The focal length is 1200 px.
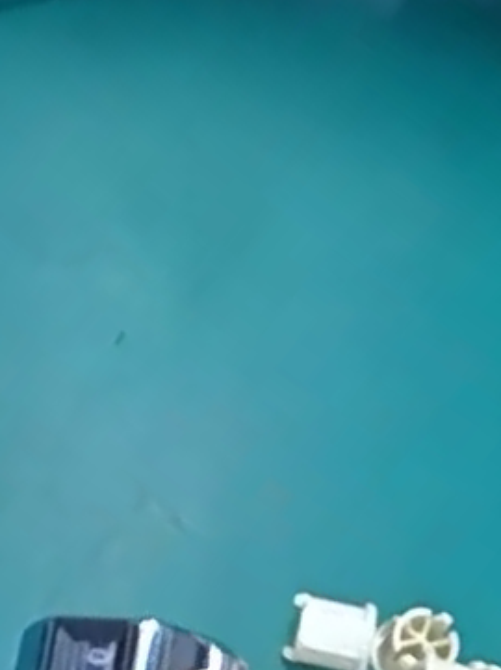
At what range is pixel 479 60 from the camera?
1.199 ft

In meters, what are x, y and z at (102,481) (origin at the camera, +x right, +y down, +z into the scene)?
(-0.034, 0.033, 0.270)

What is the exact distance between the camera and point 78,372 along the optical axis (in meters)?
0.284

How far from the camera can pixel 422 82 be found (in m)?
0.363

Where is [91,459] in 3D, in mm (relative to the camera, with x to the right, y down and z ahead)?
(-37, 29, 273)

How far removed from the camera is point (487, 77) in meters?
0.364

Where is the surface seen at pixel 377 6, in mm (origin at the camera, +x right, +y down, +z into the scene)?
(38, -99, 373)

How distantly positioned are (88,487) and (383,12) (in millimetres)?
184

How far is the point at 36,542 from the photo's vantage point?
0.261 metres

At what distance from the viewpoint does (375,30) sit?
37.0 cm

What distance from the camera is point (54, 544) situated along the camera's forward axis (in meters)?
0.262

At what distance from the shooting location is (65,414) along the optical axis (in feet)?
0.910

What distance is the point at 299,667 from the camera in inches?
10.18
